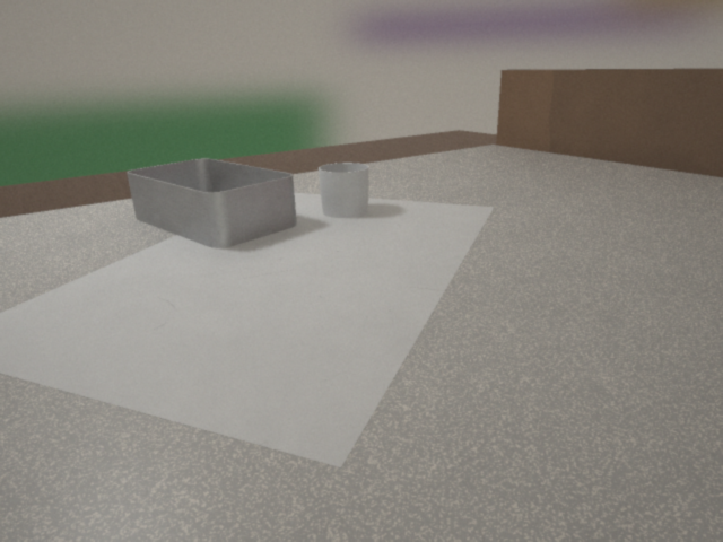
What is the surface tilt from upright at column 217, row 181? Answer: 0 degrees.
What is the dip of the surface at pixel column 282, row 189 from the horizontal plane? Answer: 90 degrees.
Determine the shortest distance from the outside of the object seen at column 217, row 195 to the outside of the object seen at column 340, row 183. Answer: 0.04 meters.
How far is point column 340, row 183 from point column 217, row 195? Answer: 0.14 meters.
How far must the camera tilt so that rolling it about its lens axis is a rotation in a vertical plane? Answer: 22 degrees.
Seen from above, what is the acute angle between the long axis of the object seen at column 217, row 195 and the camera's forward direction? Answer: 47 degrees.
